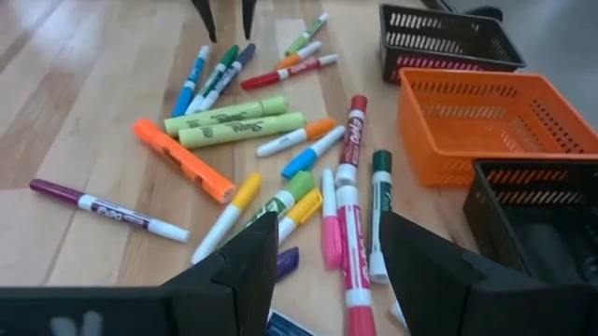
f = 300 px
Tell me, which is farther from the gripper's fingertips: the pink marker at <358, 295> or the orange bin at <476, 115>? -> The orange bin
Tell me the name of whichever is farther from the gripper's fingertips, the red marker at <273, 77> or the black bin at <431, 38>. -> The black bin
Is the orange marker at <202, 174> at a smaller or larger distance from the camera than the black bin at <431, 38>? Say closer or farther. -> Closer
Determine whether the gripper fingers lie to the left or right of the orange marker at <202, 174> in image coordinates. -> Right
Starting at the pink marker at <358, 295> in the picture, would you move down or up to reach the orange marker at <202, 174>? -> Up
